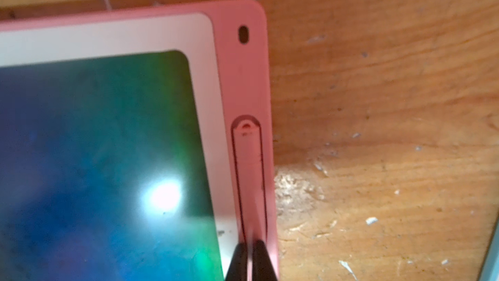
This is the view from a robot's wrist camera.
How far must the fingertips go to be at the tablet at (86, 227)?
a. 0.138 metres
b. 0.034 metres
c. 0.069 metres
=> c
